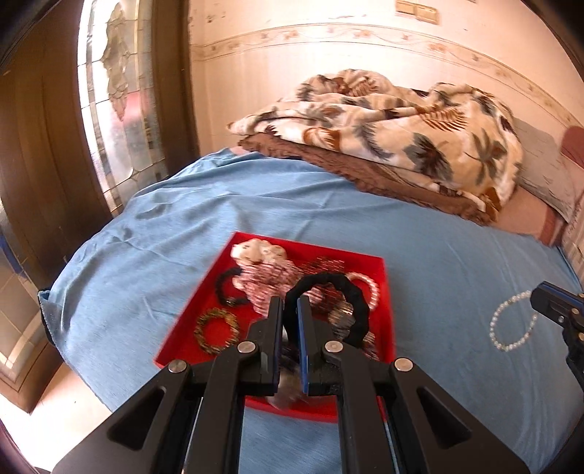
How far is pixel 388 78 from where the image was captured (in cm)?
61.6

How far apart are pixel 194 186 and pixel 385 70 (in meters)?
0.798

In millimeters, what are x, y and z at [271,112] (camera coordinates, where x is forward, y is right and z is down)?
(668, -66, -449)

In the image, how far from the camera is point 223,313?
252 mm

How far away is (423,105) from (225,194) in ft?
2.347

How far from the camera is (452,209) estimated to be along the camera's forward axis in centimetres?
50.0

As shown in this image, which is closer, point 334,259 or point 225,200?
point 334,259

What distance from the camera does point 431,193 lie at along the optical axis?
500mm

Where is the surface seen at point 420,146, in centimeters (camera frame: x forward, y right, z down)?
(44.7, 32.1, -23.9)

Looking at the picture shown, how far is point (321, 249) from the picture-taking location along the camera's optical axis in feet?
1.091

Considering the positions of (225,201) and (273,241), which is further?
(225,201)

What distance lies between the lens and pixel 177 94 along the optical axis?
0.807m

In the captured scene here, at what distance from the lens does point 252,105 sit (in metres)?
0.918

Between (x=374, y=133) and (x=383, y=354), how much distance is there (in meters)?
0.519

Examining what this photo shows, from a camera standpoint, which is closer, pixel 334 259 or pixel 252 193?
pixel 334 259

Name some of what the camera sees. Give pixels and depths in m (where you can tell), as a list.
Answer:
- black ruffled scrunchie [350,292]: 0.135 m
- pearl bracelet [511,320]
- red tray [383,320]: 0.247 m

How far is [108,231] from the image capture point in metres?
0.385

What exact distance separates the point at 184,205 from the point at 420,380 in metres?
0.533
